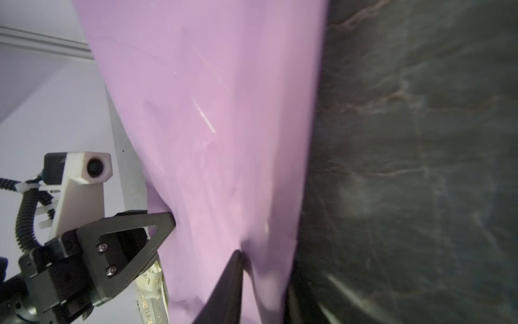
With depth held fixed, what translation aligns the gripper with the paper located at (209, 69)? [mm] Positive means right and down.
-19, -84
Looking down the gripper's axis, how far ahead of the tips is the paper located at (209, 69)? [mm]
16
